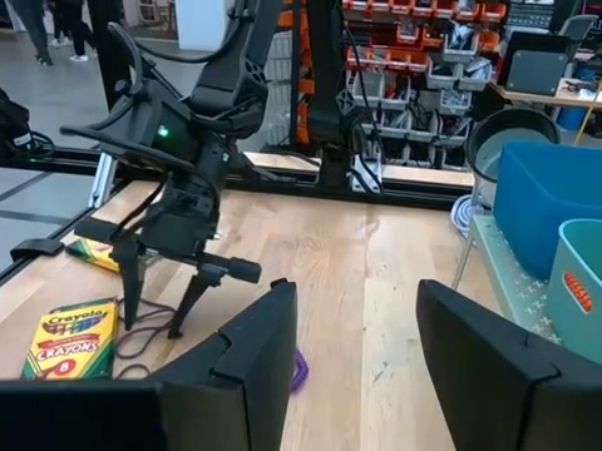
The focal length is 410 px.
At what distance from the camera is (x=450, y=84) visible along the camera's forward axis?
6.659 ft

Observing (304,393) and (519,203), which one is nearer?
(519,203)

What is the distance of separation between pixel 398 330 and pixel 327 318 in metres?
0.077

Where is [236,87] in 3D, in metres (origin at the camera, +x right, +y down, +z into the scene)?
(-0.065, -0.139, 0.410)

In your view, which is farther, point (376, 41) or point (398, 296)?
point (376, 41)

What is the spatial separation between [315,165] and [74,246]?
0.428m

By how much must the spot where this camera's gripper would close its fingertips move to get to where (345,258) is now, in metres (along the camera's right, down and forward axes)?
(0.046, 0.026, 0.442)

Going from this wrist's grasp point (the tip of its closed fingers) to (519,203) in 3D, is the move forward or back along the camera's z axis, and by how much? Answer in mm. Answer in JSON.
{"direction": "forward", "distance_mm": 202}

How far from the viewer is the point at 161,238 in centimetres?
37.5

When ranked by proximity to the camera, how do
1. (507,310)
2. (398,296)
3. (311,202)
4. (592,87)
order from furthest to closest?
(592,87), (311,202), (398,296), (507,310)

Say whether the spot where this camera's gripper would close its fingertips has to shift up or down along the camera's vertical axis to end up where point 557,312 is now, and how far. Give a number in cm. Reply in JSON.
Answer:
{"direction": "down", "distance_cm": 3.5}

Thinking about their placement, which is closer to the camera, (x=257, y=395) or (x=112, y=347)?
(x=257, y=395)

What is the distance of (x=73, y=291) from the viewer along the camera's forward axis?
47.8 cm

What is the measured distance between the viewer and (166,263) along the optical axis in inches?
20.83

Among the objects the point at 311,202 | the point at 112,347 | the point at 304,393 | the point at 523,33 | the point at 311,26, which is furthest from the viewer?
the point at 523,33

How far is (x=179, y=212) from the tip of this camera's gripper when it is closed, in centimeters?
30.3

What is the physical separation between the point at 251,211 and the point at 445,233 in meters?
0.307

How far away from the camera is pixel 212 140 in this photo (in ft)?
1.352

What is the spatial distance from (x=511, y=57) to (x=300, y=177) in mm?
1728

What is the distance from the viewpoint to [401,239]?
595 millimetres

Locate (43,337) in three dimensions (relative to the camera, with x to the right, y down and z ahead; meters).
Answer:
(-0.253, 0.110, 0.404)

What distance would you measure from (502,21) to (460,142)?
609mm

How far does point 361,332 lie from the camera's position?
0.431 metres

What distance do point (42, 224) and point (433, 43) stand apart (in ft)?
7.323

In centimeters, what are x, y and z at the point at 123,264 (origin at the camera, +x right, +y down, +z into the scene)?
(-17.5, 3.9, 40.4)

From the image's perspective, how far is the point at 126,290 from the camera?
406 millimetres

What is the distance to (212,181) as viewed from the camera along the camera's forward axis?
0.405 metres
